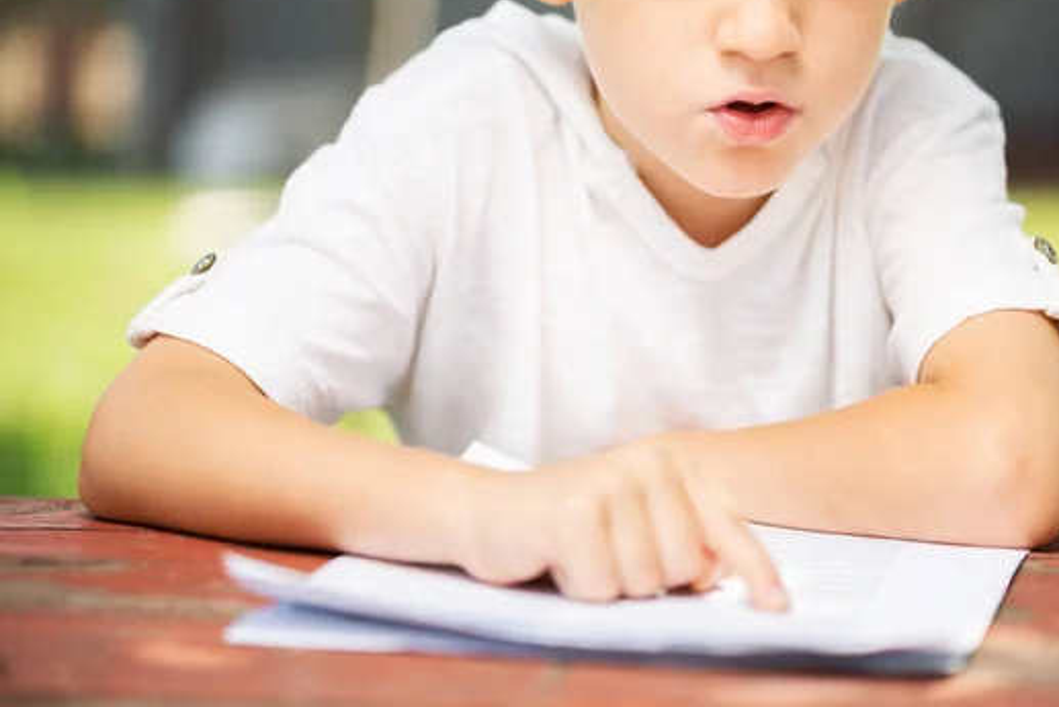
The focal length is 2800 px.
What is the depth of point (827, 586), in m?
0.722
